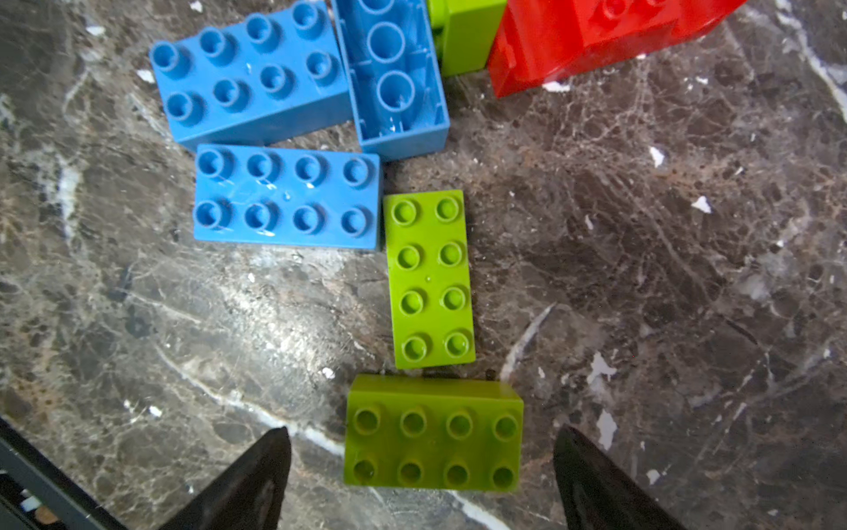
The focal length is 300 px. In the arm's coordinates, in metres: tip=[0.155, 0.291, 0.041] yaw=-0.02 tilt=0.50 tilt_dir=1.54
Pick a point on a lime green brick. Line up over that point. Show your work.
Lime green brick: at (466, 20)
Where the gripper would land: (416, 431)
Gap right in the image: about 0.016 m
Gap up in the image: about 0.129 m
Image right, in the arm's axes = (cos(yaw), sin(yaw)) = (cos(-0.02), sin(-0.02)) = (1.000, -0.020)
Image up, in the arm's axes = (-sin(yaw), cos(yaw)) = (0.020, 1.000)
Move = gap right * image right + gap up * image up = 0.016 * (1.000, -0.020) + 0.129 * (0.020, 1.000) = (0.019, 0.129) m
Goal = tip + move = (0.155, 0.291) + (0.019, 0.129) = (0.174, 0.420) m
Distance to move = sqrt(0.019^2 + 0.129^2) = 0.130 m
Already lined up (within 0.02 m)? 0.130 >= 0.02, so no
